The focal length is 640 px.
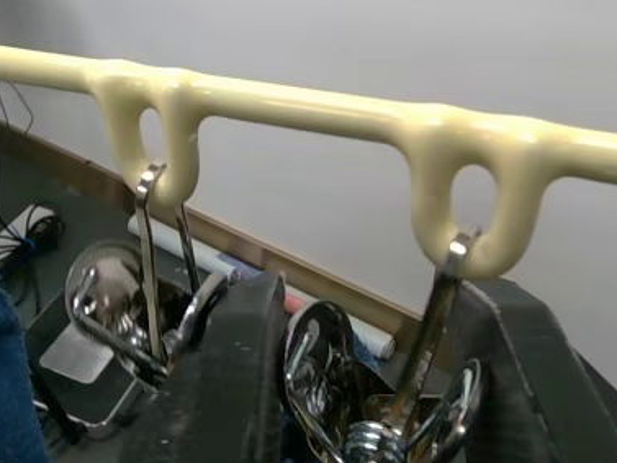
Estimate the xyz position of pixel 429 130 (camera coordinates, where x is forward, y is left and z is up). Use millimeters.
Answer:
(80, -15, 13)

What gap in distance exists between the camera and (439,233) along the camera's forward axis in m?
0.09

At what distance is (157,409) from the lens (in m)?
0.07

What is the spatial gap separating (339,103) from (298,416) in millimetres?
45

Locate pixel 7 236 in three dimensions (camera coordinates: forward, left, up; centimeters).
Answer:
(117.9, 55.6, -0.9)

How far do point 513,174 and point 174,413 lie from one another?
4.8 cm

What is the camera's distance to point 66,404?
970 mm

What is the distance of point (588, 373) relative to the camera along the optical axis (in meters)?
0.07

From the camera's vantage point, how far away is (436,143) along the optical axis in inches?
3.16

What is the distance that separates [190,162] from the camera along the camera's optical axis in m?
0.10

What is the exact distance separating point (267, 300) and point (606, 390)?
4.1 cm

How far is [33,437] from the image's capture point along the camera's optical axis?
0.20 meters

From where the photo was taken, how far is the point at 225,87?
87 millimetres

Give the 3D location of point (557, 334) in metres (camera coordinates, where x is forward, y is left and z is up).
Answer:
(0.076, -0.030, -0.012)

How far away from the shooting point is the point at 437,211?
0.08m

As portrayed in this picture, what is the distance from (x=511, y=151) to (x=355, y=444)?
47 millimetres
